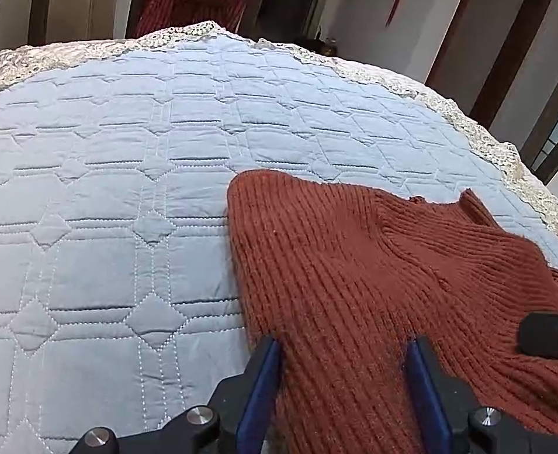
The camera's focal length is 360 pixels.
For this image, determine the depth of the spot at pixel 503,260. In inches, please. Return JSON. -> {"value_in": 6.7}
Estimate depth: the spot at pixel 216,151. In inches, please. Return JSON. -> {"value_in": 10.2}
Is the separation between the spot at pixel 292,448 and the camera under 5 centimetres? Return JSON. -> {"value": false}
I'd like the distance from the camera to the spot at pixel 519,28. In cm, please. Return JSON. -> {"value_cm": 209.3}
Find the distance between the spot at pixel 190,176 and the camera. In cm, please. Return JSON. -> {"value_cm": 23.1}
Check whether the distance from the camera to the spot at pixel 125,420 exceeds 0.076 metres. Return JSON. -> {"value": true}
